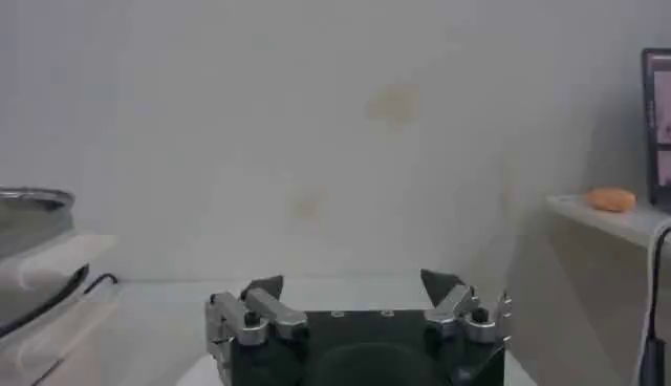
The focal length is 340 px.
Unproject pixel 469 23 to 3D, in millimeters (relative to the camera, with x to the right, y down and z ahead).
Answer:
(215, -286, 557)

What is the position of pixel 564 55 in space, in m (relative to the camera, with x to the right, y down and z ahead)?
(0.391, -0.246, 0.582)

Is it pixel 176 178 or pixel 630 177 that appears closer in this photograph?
pixel 176 178

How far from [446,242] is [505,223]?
12.1 cm

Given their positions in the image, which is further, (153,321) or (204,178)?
(204,178)

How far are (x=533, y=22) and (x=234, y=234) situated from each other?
62.9cm

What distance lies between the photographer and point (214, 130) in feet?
1.878

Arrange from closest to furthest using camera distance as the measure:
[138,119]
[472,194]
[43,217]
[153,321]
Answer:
1. [43,217]
2. [153,321]
3. [138,119]
4. [472,194]

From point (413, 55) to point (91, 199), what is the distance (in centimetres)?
60.5

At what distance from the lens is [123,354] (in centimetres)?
44.0

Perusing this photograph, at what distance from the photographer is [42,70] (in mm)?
537

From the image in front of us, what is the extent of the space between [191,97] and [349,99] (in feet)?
0.854

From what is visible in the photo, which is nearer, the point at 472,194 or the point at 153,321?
the point at 153,321

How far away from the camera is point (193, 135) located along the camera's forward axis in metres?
0.572

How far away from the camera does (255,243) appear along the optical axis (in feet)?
2.051

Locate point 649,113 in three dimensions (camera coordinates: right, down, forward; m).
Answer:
(0.513, -0.138, 0.556)

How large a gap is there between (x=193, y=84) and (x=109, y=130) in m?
0.163

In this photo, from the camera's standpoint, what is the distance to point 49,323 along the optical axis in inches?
10.61

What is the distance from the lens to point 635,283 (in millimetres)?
693

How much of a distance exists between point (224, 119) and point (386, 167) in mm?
287

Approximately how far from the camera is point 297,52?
0.550 meters

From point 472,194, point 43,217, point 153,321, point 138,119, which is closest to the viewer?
point 43,217

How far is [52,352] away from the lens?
0.249m
